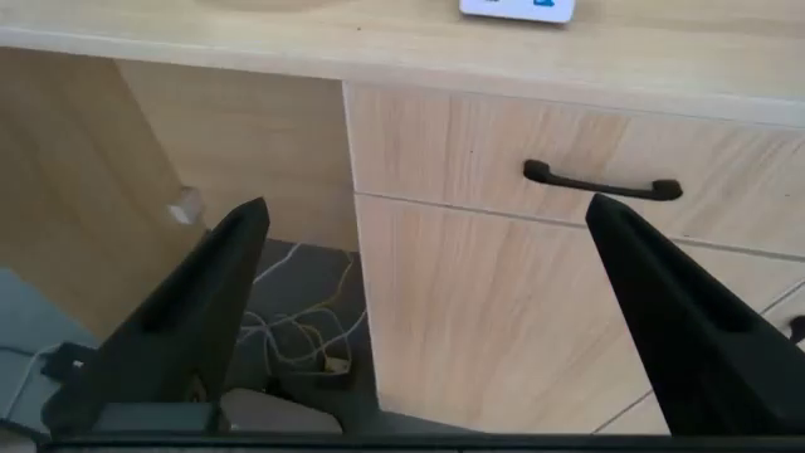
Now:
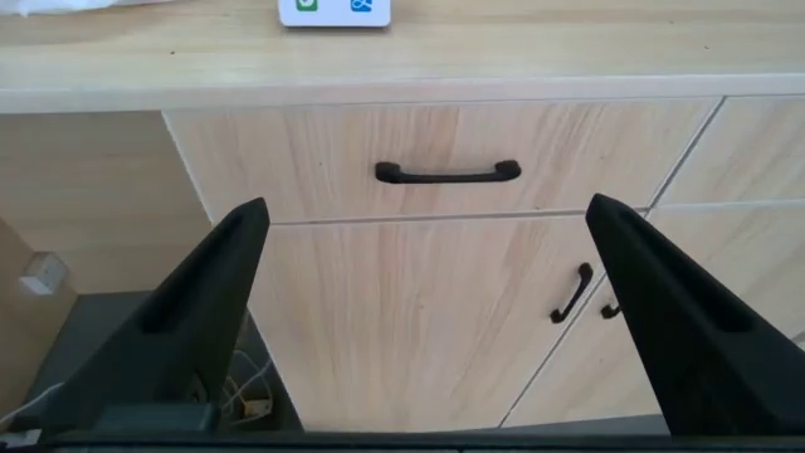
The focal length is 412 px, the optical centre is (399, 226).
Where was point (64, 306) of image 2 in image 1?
[195, 236]
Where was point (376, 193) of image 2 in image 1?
[518, 189]
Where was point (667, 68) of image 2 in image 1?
out of view
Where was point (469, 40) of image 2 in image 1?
[656, 46]
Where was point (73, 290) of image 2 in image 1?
[204, 224]
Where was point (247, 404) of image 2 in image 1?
[328, 359]
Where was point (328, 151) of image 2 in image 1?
[482, 141]
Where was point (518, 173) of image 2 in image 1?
[678, 195]
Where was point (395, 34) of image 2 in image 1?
[574, 32]
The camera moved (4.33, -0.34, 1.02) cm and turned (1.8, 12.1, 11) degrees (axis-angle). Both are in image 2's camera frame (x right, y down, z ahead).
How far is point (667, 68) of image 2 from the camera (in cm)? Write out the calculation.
Match in image 1: out of view, so can't triangulate
Depth by eye ≈ 35.5 cm
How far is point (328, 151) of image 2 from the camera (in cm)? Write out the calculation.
Match in image 1: (482, 141)
Lens distortion: small
Without the rotation = (482, 141) rotated by (-1.8, -12.1, -11) degrees = (378, 150)
Parallax in x = 378 - 328 = 50 px
Pixels from centre = 378 - 399 = -21 px
Depth = (focal length * move right - pixels from centre * move ahead) / parallax = (412 * 4.33 - (-21) * 1.02) / 50 = (1783.96 - (-21.42)) / 50 = 1805.38 / 50 = 36.1 cm
